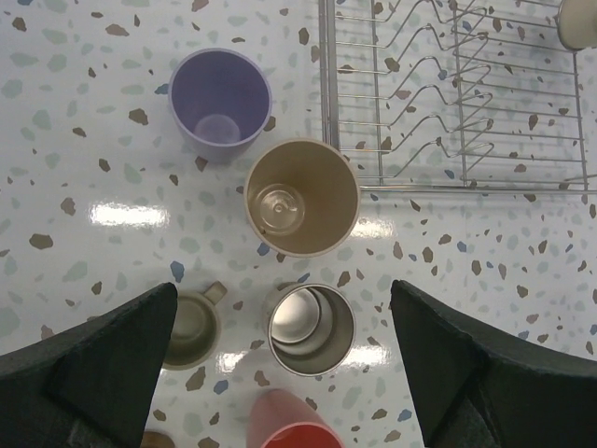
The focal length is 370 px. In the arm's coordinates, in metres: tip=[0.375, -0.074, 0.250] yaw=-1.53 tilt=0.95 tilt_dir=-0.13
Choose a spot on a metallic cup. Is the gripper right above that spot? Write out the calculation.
Metallic cup: pixel (308, 317)
Where the gripper would land: (238, 270)
Error right in the image ≈ 0.075 m
Error up in the image ≈ -0.050 m
Image right, in the arm's axes = (cos(yaw), sin(yaw)) = (cos(-1.53), sin(-1.53)) = (0.041, -0.999)
Image up, in the arm's axes = (-sin(yaw), cos(yaw)) = (0.999, 0.041)
Move = error right · image right + error up · image up = 0.075 · (0.041, -0.999) + (-0.050) · (0.999, 0.041) = (-0.047, -0.077) m
Goal = tip + move = (0.375, -0.074) + (-0.047, -0.077) = (0.328, -0.151) m
Distance to move = √((-0.047)² + (-0.077)²) = 0.090 m
Lined up (within 0.02 m)? 0.090 ≥ 0.02, so no
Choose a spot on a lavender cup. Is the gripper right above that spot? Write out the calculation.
Lavender cup: pixel (218, 91)
Where the gripper would land: (238, 270)
Error right in the image ≈ -0.025 m
Error up in the image ≈ 0.164 m
Image right, in the arm's axes = (cos(yaw), sin(yaw)) = (cos(-1.53), sin(-1.53)) = (0.041, -0.999)
Image up, in the arm's axes = (-sin(yaw), cos(yaw)) = (0.999, 0.041)
Move = error right · image right + error up · image up = -0.025 · (0.041, -0.999) + 0.164 · (0.999, 0.041) = (0.163, 0.032) m
Goal = tip + move = (0.375, -0.074) + (0.163, 0.032) = (0.538, -0.042) m
Distance to move = √(0.163² + 0.032²) = 0.166 m
Lined up (within 0.02 m)? 0.166 ≥ 0.02, so no
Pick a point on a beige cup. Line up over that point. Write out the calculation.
Beige cup: pixel (301, 189)
Where the gripper would land: (238, 270)
Error right in the image ≈ 0.060 m
Error up in the image ≈ 0.084 m
Image right, in the arm's axes = (cos(yaw), sin(yaw)) = (cos(-1.53), sin(-1.53)) = (0.041, -0.999)
Image up, in the arm's axes = (-sin(yaw), cos(yaw)) = (0.999, 0.041)
Move = error right · image right + error up · image up = 0.060 · (0.041, -0.999) + 0.084 · (0.999, 0.041) = (0.086, -0.056) m
Goal = tip + move = (0.375, -0.074) + (0.086, -0.056) = (0.461, -0.130) m
Distance to move = √(0.086² + (-0.056)²) = 0.103 m
Lined up before the move (within 0.02 m)? 0.103 ≥ 0.02, so no
